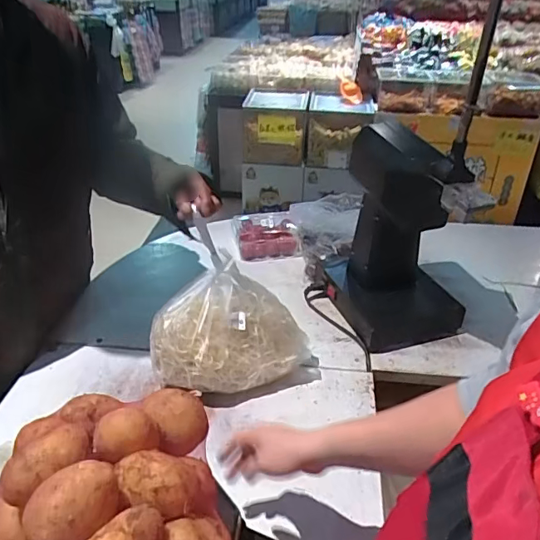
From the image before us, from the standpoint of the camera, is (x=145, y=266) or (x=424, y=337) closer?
(x=424, y=337)

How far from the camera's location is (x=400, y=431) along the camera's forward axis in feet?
1.75

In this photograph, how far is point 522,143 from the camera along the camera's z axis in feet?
7.57

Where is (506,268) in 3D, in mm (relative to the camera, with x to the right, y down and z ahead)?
(596, -3, 1253)

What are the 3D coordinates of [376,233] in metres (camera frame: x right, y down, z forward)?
(0.200, -0.068, 0.929)

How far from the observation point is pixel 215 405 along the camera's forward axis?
83.4 cm

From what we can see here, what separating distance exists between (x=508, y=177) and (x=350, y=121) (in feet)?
2.61

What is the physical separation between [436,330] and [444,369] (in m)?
0.10

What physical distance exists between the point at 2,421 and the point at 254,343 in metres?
0.42

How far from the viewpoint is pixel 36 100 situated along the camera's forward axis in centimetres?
82.1

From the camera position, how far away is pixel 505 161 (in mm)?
2324

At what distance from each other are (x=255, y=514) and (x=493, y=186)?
213.6 cm

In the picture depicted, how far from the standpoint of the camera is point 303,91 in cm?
258.4

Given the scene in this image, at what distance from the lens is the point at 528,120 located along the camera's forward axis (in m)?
2.35

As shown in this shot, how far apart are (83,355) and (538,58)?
2.40 metres

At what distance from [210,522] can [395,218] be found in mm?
628

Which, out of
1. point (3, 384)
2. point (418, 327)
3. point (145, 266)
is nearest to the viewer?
point (3, 384)

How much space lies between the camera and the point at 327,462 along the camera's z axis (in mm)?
569

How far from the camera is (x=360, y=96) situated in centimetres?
245.7

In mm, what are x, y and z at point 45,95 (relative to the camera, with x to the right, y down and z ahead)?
(-374, -289, 826)

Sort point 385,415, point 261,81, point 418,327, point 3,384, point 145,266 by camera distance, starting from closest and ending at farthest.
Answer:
point 385,415 < point 3,384 < point 418,327 < point 145,266 < point 261,81

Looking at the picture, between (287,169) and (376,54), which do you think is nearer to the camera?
(376,54)
